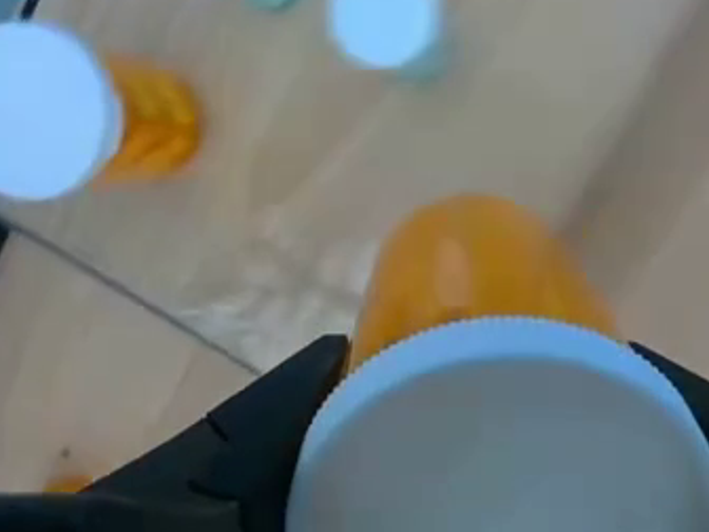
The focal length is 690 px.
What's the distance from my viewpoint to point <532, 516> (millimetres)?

66 mm.

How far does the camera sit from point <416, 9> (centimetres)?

16.0 cm.

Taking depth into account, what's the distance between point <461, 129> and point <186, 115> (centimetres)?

9.2 cm.

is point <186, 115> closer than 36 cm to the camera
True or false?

True.

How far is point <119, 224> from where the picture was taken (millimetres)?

254 mm.

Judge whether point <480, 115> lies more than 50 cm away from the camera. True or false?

False.

